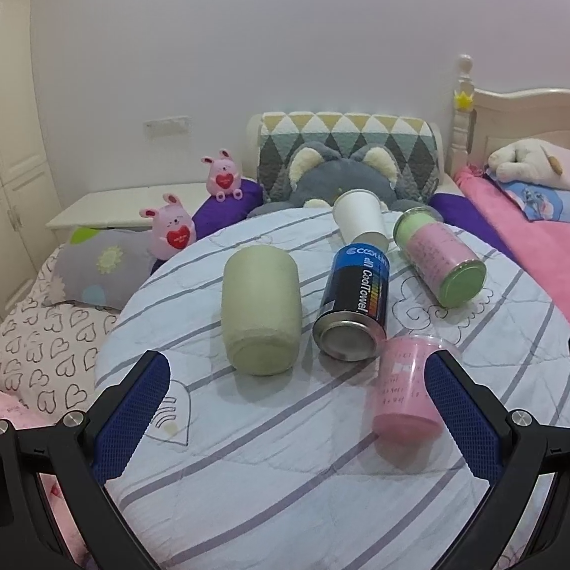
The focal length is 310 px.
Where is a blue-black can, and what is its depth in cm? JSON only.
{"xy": [354, 303], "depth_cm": 24.6}
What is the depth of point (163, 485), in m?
0.166
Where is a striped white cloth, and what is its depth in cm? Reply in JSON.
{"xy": [282, 465], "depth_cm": 18.6}
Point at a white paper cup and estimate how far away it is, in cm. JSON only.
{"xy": [360, 218], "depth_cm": 38.1}
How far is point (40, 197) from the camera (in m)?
1.364
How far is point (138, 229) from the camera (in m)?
1.105
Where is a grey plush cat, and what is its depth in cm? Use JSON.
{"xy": [342, 181], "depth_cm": 92.8}
